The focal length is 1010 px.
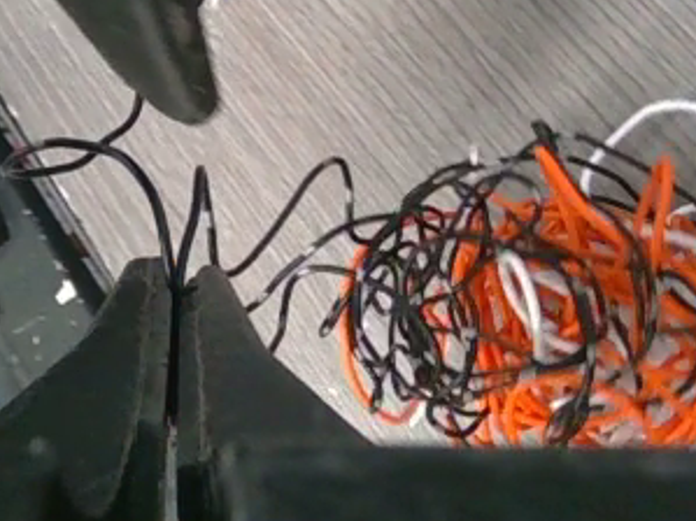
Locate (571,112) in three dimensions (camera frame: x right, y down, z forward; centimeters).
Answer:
(5.5, -3.8, 26.4)

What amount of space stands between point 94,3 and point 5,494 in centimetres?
11.4

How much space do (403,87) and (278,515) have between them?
0.257 m

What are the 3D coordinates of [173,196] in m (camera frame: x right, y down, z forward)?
(-0.058, -0.021, 0.327)

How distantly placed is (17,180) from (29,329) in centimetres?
5.5

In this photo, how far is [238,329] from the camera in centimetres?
11.1

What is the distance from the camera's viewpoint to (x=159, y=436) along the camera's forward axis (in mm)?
85

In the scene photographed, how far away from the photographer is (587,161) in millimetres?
263

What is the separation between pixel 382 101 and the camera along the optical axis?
28.8 centimetres

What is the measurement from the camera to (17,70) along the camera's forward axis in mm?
356

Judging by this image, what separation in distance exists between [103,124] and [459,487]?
321 millimetres

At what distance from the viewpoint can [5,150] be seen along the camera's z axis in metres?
0.361

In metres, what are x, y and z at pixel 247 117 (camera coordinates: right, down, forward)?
(-0.032, -0.044, 0.310)

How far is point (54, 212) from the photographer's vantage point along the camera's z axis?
353 mm

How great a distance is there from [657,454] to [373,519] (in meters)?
0.010

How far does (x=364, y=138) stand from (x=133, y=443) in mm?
219

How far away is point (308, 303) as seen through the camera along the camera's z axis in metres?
0.306

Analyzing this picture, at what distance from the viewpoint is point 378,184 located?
0.291 m
